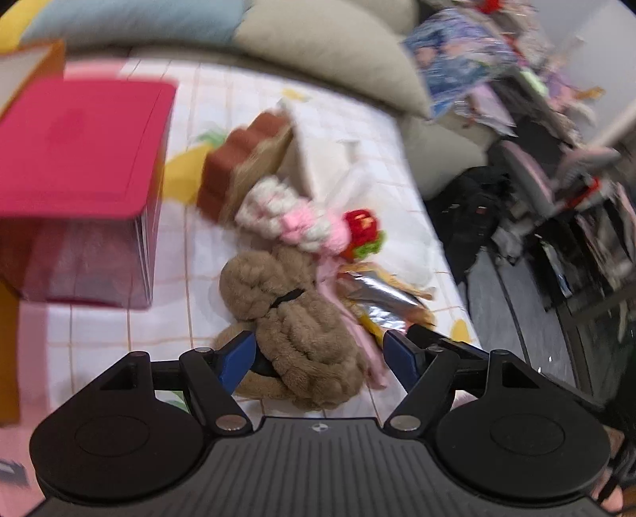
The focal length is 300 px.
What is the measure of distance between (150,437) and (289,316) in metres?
0.143

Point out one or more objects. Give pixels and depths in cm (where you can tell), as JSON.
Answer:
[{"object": "cluttered shelves", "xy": [557, 100]}, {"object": "red lidded box", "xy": [80, 147], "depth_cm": 10.0}]

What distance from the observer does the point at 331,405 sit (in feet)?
0.632

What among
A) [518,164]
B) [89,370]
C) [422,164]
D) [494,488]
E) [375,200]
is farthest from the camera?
[518,164]

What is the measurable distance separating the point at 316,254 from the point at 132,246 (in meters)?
0.137

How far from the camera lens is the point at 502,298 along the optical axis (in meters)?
1.182

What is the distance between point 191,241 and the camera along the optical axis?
23.3 centimetres

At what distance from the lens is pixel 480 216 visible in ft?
2.541

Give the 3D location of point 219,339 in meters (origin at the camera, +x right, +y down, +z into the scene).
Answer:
(-0.071, 0.052, 0.197)

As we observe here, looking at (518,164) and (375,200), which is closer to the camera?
(375,200)

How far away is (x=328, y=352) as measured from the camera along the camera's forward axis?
0.604 feet

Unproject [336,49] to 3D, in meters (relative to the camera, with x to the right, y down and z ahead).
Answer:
(0.028, -0.378, 0.418)

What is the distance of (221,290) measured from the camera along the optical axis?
20.2 centimetres

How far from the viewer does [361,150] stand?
416 millimetres

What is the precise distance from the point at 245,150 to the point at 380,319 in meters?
0.174

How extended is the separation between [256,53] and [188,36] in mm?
124

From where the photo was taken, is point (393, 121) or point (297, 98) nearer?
point (297, 98)

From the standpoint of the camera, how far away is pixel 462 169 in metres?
0.801
